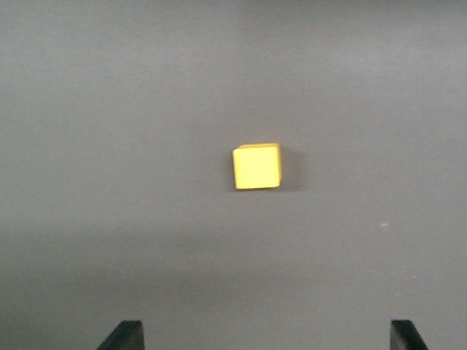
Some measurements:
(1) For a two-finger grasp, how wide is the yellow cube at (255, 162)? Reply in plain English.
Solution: The width across the yellow cube at (255, 162) works out to 5.7 cm.
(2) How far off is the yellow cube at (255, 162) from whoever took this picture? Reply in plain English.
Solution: From the lens, the yellow cube at (255, 162) is about 51.5 cm away.
